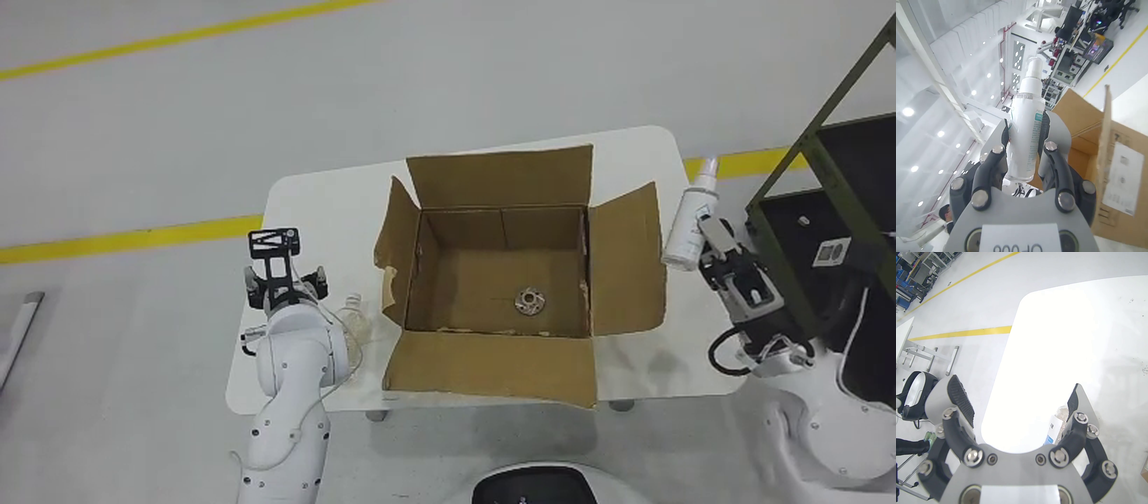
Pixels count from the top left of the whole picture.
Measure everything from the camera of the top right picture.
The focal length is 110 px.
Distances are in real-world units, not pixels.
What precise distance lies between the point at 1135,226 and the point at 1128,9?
3.327 meters

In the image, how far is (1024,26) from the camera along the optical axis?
547.8 centimetres

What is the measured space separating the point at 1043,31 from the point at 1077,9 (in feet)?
11.574

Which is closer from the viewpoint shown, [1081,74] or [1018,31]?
[1081,74]

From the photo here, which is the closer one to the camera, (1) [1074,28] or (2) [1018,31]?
(1) [1074,28]

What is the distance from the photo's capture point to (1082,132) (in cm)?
36.2

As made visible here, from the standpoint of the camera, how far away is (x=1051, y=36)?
5463 mm

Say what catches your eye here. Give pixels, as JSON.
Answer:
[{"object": "white spray bottle", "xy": [1026, 126]}]

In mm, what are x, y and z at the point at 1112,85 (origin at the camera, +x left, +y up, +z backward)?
(-1391, 624, -1624)

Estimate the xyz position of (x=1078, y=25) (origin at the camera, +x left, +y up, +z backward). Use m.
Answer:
(-1.499, 2.675, -2.713)

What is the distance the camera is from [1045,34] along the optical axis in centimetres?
552.2

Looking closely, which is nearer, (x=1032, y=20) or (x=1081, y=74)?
(x=1081, y=74)

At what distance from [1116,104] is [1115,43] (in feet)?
8.337

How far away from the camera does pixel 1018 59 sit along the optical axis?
714.7 cm

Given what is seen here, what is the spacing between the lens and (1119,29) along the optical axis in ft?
6.451

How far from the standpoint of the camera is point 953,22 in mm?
2717

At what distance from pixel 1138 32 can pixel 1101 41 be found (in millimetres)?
868

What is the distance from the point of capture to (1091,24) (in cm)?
276.7
